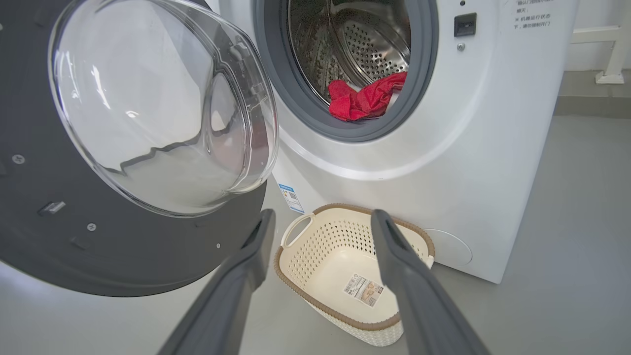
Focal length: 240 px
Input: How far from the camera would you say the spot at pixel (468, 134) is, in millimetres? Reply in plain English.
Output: The spot at pixel (468, 134) lies at roughly 306 millimetres from the camera.
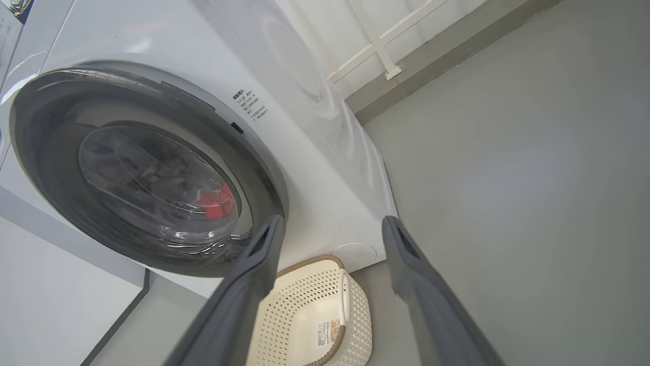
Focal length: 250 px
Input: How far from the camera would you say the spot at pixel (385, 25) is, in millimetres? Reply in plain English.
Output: The spot at pixel (385, 25) lies at roughly 1084 millimetres from the camera.
